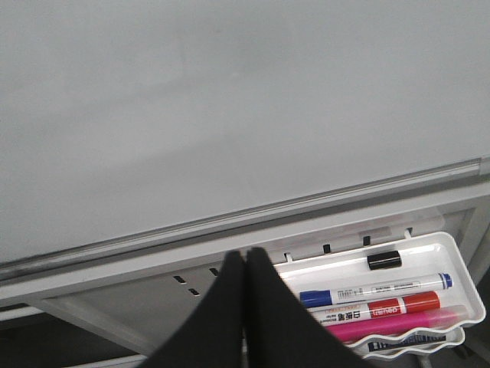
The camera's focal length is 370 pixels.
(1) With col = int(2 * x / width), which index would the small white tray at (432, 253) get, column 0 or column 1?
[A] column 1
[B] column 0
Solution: A
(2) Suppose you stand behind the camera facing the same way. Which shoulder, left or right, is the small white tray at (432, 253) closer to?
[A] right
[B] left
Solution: A
